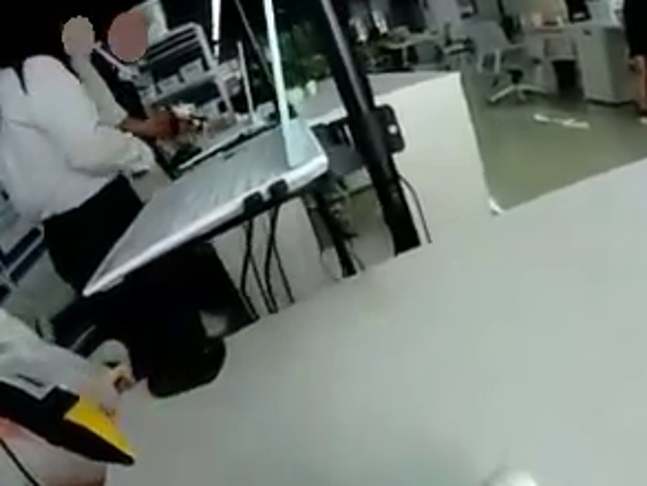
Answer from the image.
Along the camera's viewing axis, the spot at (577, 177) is two hundred thirty-one centimetres out.
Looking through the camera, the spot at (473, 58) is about four hundred fifty-six centimetres away.
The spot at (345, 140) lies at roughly fifty-seven centimetres from the camera.
